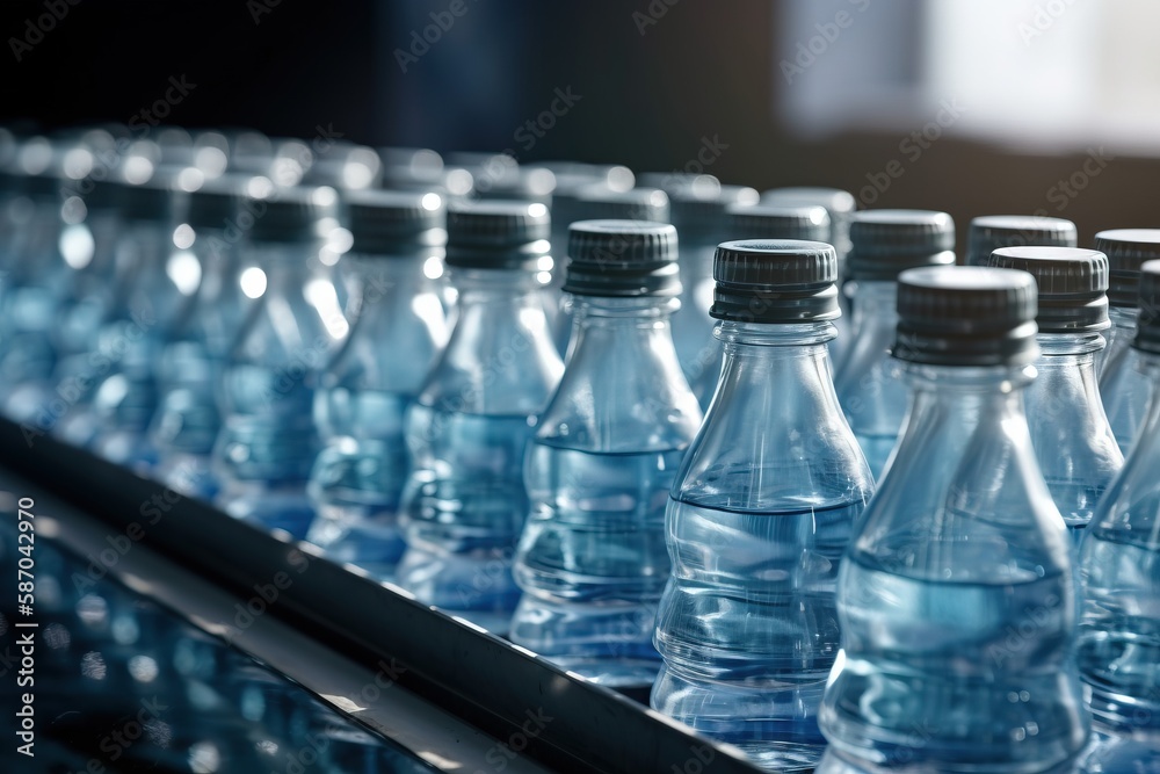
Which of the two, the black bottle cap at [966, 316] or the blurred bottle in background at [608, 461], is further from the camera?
the blurred bottle in background
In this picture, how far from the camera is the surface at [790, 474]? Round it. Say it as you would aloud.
twenty-one inches
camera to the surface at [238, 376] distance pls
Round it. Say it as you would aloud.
thirty inches
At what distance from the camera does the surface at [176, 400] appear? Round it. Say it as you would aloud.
thirty-one inches
